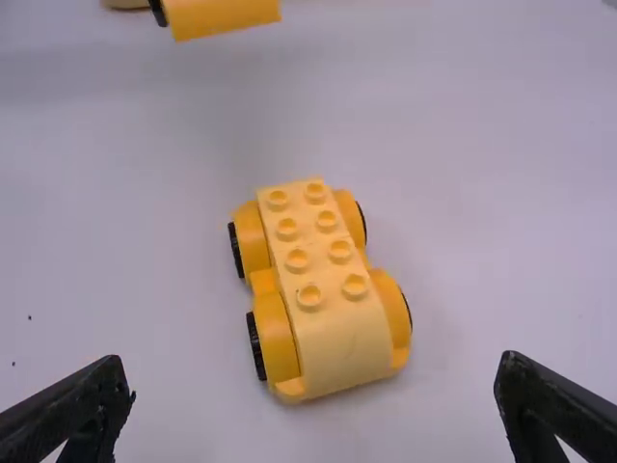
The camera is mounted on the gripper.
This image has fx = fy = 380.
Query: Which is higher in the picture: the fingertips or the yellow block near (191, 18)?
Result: the yellow block near (191, 18)
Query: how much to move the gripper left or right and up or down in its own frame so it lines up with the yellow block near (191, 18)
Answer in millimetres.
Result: 34 mm left; 82 mm up
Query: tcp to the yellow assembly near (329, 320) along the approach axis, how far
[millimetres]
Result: 31 mm
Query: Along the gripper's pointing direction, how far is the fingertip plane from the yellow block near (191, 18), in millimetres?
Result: 52 mm
